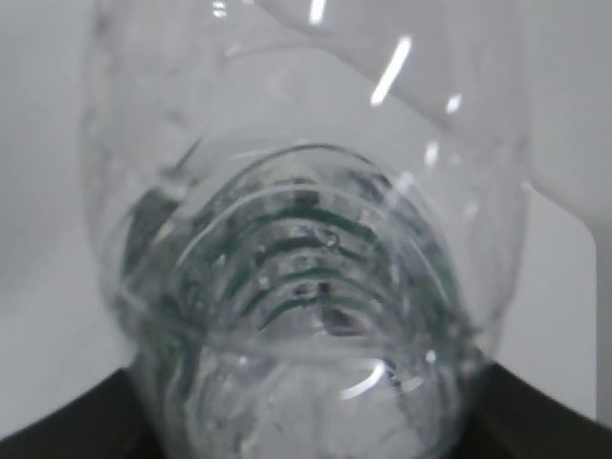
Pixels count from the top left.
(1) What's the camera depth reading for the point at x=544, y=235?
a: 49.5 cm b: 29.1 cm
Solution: a
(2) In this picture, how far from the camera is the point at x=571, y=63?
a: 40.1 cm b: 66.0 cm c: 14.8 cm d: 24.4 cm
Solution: a
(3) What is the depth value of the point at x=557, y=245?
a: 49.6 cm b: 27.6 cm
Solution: a
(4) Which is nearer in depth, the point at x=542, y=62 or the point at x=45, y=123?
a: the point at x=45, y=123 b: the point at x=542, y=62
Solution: a
